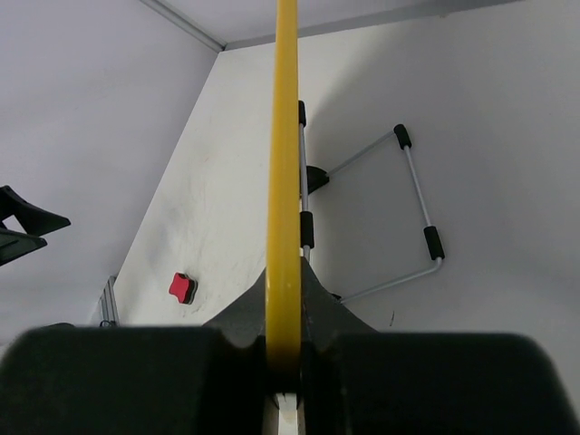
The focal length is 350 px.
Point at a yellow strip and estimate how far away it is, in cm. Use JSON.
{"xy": [283, 248], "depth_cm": 7.3}
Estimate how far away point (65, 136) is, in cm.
85.7
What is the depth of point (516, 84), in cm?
27.0
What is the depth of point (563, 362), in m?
0.199
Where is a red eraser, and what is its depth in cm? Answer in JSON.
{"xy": [184, 287], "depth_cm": 57.5}
